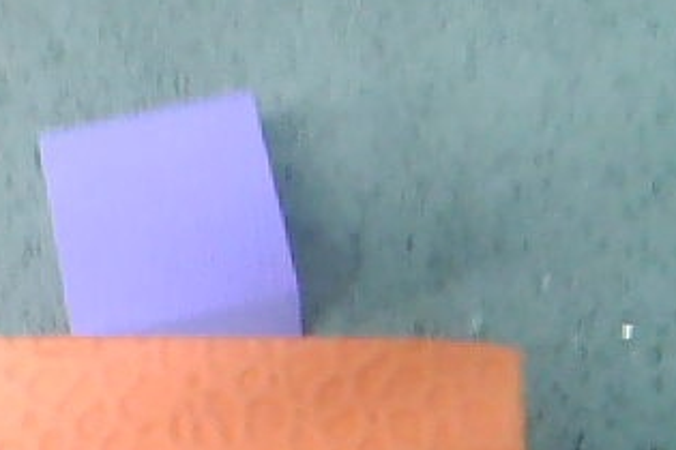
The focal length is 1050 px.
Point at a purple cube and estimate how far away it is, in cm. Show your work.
Position in the image: (170, 230)
Edge pixels: (59, 255), (279, 211)
Apparent span = √((279 − 59)² + (255 − 211)²) = 224 px
True span ≈ 5.8 cm
Depth = focal length × true span / apparent span = 1050 × 5.8 / 224 = 27.2 cm
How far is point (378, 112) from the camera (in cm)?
33.8
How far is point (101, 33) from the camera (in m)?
0.355
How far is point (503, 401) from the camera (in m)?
0.100
